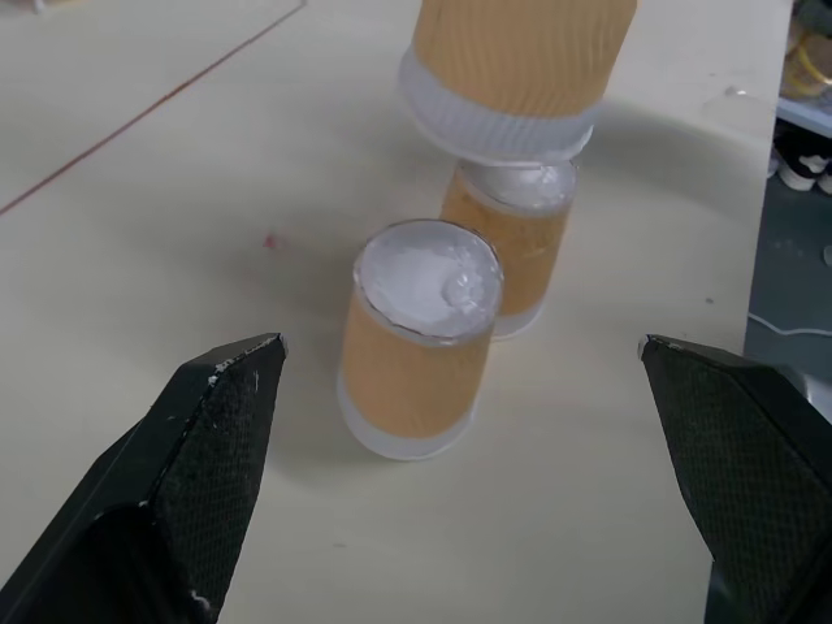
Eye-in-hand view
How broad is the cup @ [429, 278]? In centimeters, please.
~5.2 centimeters.
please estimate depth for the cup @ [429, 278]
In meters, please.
~0.174 meters.
